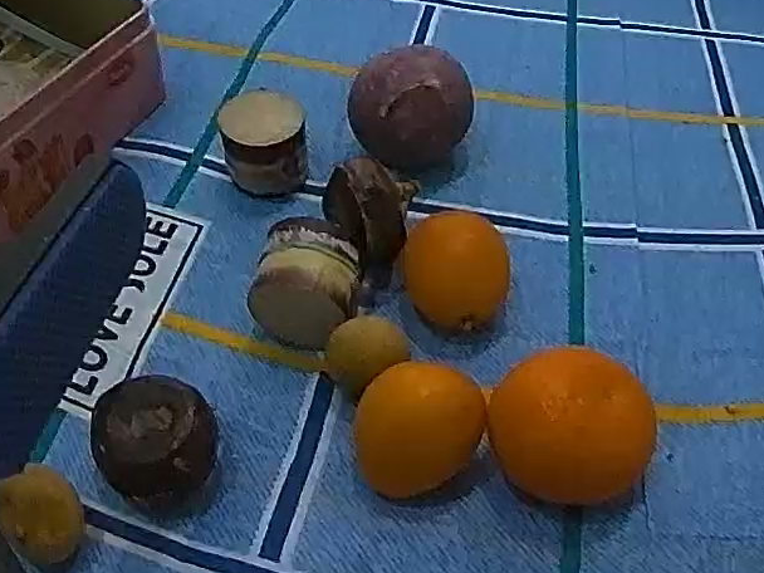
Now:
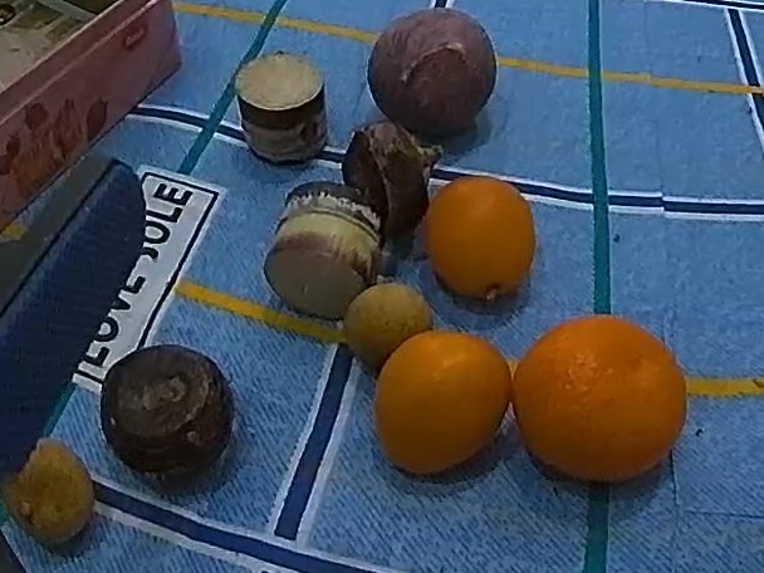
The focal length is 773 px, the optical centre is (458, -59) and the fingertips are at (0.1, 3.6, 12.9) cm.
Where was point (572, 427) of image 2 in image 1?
[546, 453]
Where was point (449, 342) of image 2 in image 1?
[426, 372]
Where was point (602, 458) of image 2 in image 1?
[576, 482]
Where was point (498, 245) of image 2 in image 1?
[474, 278]
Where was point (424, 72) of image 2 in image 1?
[402, 107]
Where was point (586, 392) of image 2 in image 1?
[558, 420]
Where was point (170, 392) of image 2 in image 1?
[157, 421]
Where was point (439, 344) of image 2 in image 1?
[416, 374]
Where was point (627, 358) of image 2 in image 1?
[599, 386]
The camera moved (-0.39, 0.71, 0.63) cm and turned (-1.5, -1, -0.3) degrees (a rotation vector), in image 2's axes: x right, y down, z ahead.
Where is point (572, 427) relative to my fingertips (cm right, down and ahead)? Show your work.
Same point in image 1: (546, 453)
Lens distortion: too large to triangulate
Depth by eye: about 16.3 cm
Right of the camera: about 2.8 cm
Down from the camera: about 12.1 cm
From the fingertips = (right, down, depth) - fingertips = (2.8, 12.1, 16.3) - (0.1, 3.6, 12.9) = (2.7, 8.5, 3.4) cm
Would the fingertips close on that exact spot? no
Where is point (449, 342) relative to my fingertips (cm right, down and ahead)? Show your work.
Same point in image 1: (426, 372)
Lens distortion: too large to triangulate
Depth by eye: about 18.1 cm
Right of the camera: about -0.2 cm
Down from the camera: about 10.4 cm
From the fingertips = (right, down, depth) - fingertips = (-0.2, 10.4, 18.1) - (0.1, 3.6, 12.9) = (-0.3, 6.8, 5.2) cm
Would the fingertips close on that exact spot? no
